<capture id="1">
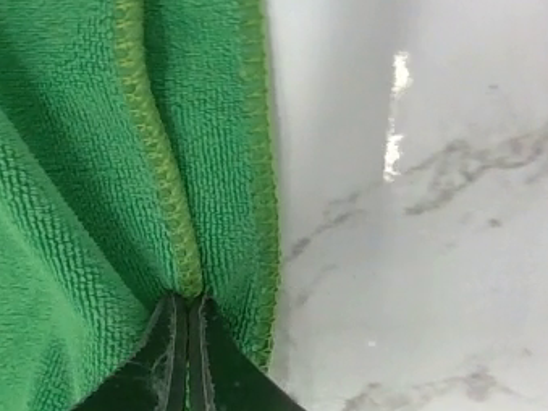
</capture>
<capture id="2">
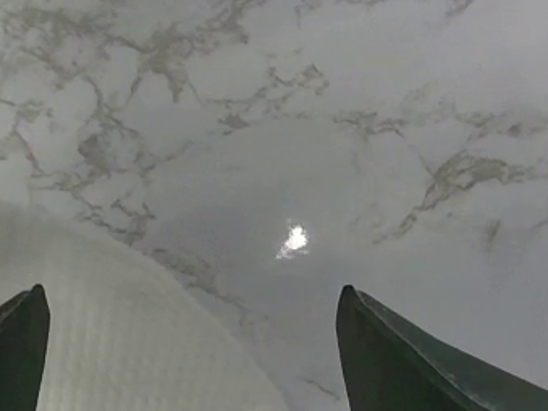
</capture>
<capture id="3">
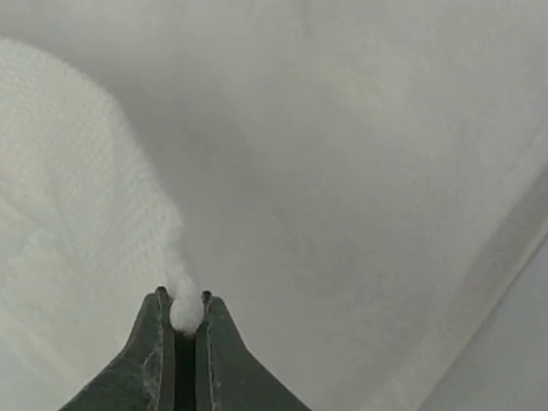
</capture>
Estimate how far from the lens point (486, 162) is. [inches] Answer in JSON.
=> {"result_in": 10.4}
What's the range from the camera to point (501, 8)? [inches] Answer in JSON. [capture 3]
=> {"result_in": 11.1}
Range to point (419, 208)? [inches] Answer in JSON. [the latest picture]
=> {"result_in": 10.5}
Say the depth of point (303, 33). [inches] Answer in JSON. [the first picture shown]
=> {"result_in": 5.1}
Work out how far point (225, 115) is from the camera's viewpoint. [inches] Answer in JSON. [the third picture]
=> {"result_in": 12.1}
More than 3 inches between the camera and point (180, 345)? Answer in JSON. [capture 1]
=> {"result": true}
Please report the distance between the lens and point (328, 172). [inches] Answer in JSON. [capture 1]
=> {"result_in": 5.5}
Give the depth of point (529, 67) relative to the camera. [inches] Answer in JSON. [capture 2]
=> {"result_in": 8.8}
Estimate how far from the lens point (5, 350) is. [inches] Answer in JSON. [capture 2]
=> {"result_in": 4.4}
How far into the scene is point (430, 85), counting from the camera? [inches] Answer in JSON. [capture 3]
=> {"result_in": 11.1}
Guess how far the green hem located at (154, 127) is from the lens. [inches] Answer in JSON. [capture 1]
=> {"result_in": 5.3}
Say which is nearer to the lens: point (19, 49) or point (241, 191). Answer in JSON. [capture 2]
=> {"result": "point (241, 191)"}
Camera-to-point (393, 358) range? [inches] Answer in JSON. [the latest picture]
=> {"result_in": 10.0}
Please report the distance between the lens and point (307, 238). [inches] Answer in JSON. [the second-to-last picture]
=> {"result_in": 8.6}
